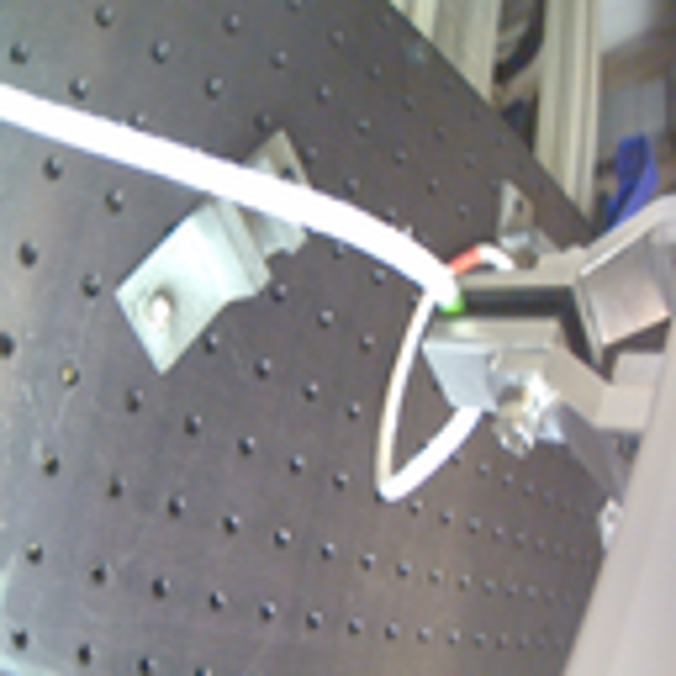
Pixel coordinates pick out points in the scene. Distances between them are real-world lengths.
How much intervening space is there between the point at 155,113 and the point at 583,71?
1.279 ft

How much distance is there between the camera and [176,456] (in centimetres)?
20.8

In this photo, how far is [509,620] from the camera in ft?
1.07

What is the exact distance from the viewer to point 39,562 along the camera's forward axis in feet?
0.57

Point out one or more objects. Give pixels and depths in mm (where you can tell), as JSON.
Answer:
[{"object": "cable", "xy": [293, 208]}, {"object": "grey fixture", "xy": [208, 266], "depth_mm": 214}]

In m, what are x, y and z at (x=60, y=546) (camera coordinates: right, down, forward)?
(-0.097, 0.054, 0.180)

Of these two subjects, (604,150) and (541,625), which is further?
(604,150)

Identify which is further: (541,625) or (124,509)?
(541,625)

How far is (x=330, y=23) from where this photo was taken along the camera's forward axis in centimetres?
25.5

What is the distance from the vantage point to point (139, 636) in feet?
0.64

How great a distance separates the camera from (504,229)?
0.33m

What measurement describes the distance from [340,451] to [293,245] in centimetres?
8.0

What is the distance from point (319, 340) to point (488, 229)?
131 millimetres

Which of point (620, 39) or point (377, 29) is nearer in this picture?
point (377, 29)

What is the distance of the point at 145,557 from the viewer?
199 millimetres

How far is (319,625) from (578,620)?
0.24 metres

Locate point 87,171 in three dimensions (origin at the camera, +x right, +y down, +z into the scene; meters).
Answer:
(-0.090, -0.047, 0.188)

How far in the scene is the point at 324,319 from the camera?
10.03 inches
